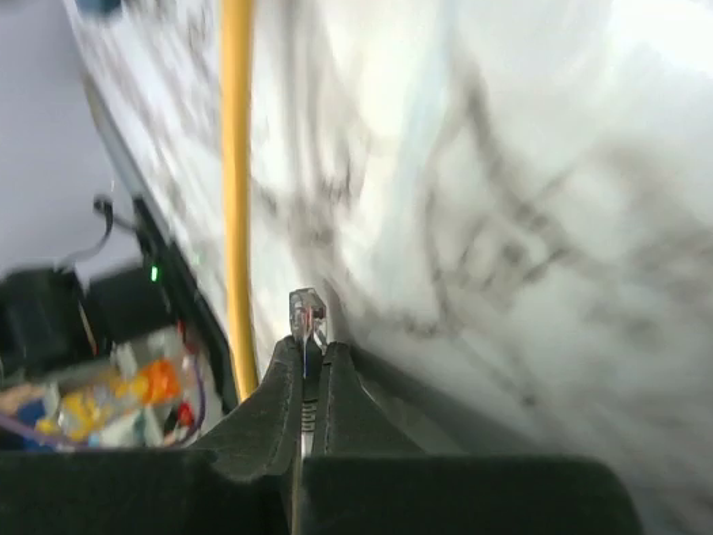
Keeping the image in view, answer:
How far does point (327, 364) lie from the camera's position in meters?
0.122

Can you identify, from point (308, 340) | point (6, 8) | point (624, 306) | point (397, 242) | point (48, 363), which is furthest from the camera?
point (6, 8)

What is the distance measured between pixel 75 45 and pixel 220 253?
1.422 ft

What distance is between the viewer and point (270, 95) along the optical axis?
0.438 feet

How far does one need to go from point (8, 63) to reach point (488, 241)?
2.018 ft

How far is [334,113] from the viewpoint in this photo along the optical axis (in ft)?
0.356

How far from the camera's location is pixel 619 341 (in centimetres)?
6.6

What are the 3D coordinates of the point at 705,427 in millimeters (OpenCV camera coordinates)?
(39, 18, 59)

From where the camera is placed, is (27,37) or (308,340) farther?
(27,37)

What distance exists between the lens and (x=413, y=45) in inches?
3.15

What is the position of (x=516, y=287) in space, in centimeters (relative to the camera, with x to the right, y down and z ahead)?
(2.4, 0.3, 7.9)

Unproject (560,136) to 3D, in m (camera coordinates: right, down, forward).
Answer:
(0.024, -0.015, 0.063)

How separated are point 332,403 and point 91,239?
72.6cm

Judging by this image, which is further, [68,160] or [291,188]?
[68,160]

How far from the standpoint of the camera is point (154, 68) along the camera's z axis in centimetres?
24.2

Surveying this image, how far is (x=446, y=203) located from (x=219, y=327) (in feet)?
0.961

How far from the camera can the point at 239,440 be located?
0.079 metres

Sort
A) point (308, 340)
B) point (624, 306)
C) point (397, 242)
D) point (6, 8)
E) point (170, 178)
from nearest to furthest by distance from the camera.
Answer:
point (624, 306) → point (397, 242) → point (308, 340) → point (170, 178) → point (6, 8)

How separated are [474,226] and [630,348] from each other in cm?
2.8

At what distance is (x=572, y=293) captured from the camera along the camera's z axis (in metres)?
0.070

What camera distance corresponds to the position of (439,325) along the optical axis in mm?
102

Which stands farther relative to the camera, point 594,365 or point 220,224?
point 220,224

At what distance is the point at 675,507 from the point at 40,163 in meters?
0.701
